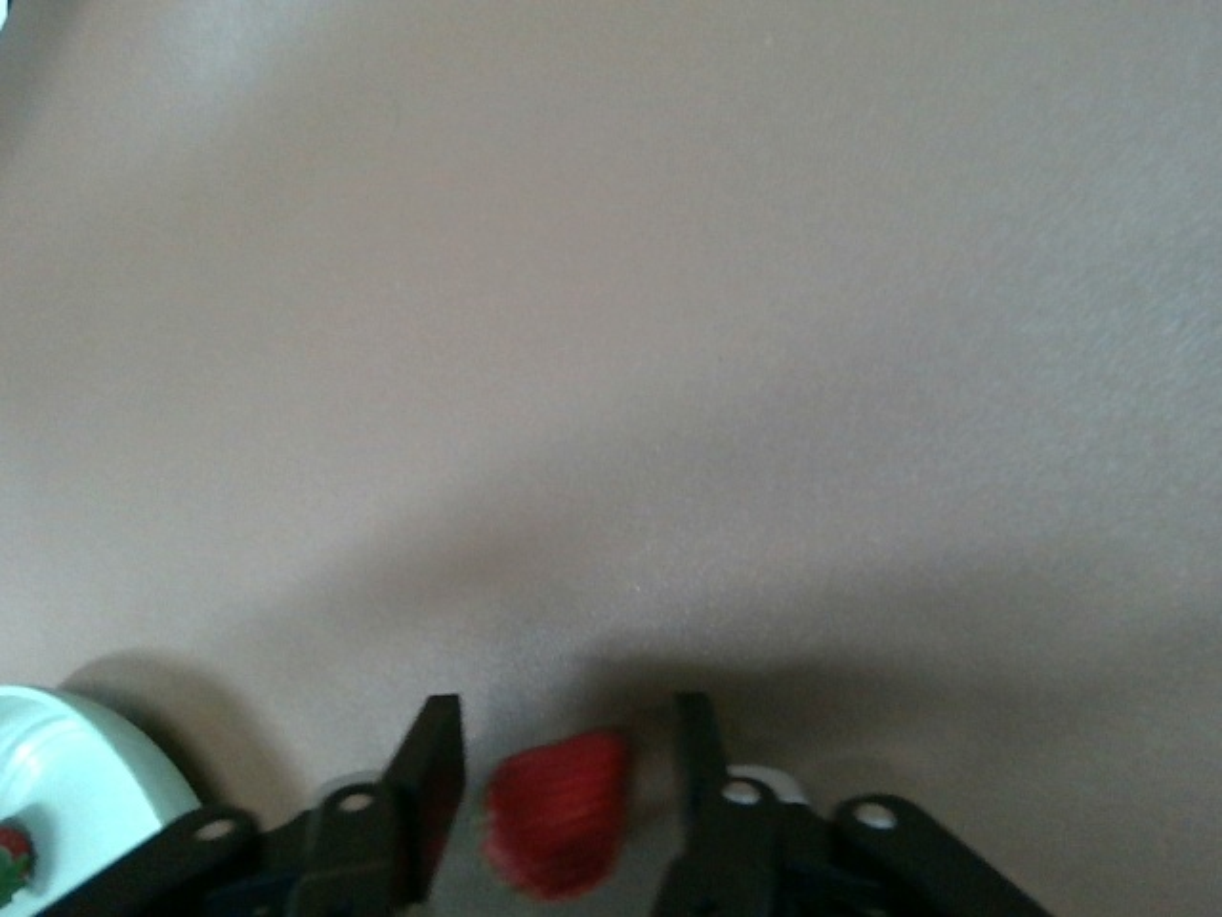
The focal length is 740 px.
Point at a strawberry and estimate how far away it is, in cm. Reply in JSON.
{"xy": [558, 797], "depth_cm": 13.6}
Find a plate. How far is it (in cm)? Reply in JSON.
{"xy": [90, 788], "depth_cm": 22.9}
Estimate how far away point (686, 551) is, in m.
0.160
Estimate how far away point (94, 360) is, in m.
0.260
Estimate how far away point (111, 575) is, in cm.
25.2
